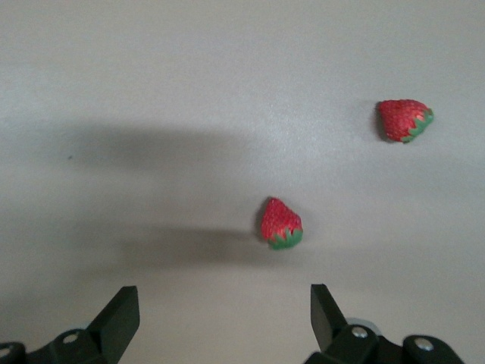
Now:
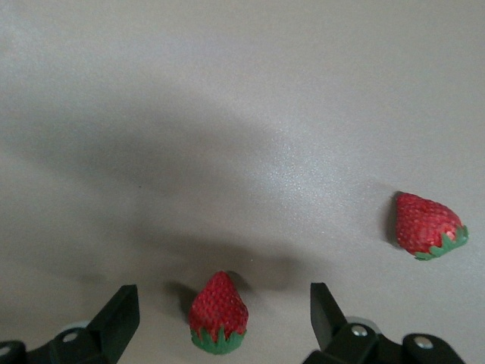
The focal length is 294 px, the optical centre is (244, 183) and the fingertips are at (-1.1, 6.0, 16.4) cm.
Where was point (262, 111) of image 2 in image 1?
[264, 78]
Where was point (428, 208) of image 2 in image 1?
[400, 105]
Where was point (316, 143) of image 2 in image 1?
[308, 88]
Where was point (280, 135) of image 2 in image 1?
[281, 91]
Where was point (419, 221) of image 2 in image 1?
[396, 116]
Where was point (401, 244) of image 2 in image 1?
[390, 137]
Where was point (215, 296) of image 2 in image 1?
[275, 213]
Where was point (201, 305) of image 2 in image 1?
[268, 222]
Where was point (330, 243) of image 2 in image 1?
[341, 155]
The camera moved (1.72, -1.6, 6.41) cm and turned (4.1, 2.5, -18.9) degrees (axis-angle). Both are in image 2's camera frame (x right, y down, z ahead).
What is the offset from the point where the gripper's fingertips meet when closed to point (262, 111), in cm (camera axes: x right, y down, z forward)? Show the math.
In image 1: (264, 78)
Lens distortion: small
Without the rotation = (264, 78) rotated by (-4.1, -2.5, 18.9) degrees = (280, 111)
Shift in x = 280 − 262 = 18 px
Pixels from centre = 280 − 244 = 36 px
Depth = (focal length × move right − pixels from centre × move ahead) ÷ shift = (294 × 1.72 − 36 × 6.41) ÷ 18 = (505.68 − 230.76) ÷ 18 = 274.92 ÷ 18 = 15.3 cm
Right of the camera = (x − centre x) × depth ÷ focal length = (262 − 244) × 15.3 ÷ 294 = 0.9 cm
Down from the camera = (y − centre y) × depth ÷ focal length = (111 − 183) × 15.3 ÷ 294 = -3.7 cm
From the fingertips = (right, down, depth) − fingertips = (0.9, -3.7, 15.3) − (-1.1, 6.0, 16.4) = (2.0, -9.7, -1.1) cm
Between the fingers? no
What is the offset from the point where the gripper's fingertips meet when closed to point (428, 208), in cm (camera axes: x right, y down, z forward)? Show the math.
In image 1: (400, 105)
Lens distortion: small
Without the rotation = (400, 105) rotated by (-4.1, -2.5, 18.9) degrees = (395, 179)
Shift in x = 395 − 428 = -33 px
Pixels from centre = 395 − 244 = 151 px
Depth = (focal length × move right − pixels from centre × move ahead) ÷ shift = (294 × 1.72 − 151 × 6.41) ÷ (-33) = (505.68 − 967.91) ÷ (-33) = -462.23 ÷ (-33) = 14.0 cm
Right of the camera = (x − centre x) × depth ÷ focal length = (428 − 244) × 14.0 ÷ 294 = 8.8 cm
Down from the camera = (y − centre y) × depth ÷ focal length = (208 − 183) × 14.0 ÷ 294 = 1.2 cm
From the fingertips = (right, down, depth) − fingertips = (8.8, 1.2, 14.0) − (-1.1, 6.0, 16.4) = (9.9, -4.8, -2.4) cm
Between the fingers? no
